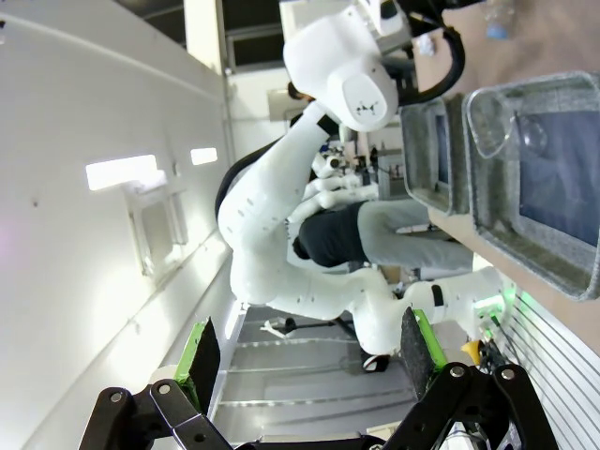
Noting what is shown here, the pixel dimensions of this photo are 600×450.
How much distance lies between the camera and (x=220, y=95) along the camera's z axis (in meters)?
5.93

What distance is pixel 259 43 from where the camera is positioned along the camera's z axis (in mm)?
6014

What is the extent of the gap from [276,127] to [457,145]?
6201 millimetres

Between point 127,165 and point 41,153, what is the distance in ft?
3.46

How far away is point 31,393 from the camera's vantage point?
125.0cm

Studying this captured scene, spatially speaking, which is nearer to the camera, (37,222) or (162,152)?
(37,222)

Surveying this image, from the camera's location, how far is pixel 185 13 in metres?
5.28

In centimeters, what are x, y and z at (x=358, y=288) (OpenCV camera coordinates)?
(13.5, 12.8, 76.7)

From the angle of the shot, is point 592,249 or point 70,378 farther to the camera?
point 70,378

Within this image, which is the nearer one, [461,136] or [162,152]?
[461,136]

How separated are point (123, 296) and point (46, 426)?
48.25 inches

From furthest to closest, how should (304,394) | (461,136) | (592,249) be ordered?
(304,394)
(461,136)
(592,249)

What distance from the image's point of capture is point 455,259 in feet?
6.99

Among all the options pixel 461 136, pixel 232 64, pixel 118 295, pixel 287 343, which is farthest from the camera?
pixel 232 64

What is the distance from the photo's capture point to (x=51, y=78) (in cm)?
164.1

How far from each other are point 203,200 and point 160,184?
1394 millimetres

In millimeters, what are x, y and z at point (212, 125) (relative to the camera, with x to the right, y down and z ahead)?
(-1427, -1759, 5371)

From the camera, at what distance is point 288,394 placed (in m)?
3.77

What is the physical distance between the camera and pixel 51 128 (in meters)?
1.69

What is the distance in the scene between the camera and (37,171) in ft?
5.15

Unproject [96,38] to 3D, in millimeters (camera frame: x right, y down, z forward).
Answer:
(-1620, -1541, 2090)

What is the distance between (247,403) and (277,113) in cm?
505.3

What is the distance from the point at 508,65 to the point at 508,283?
0.53 meters
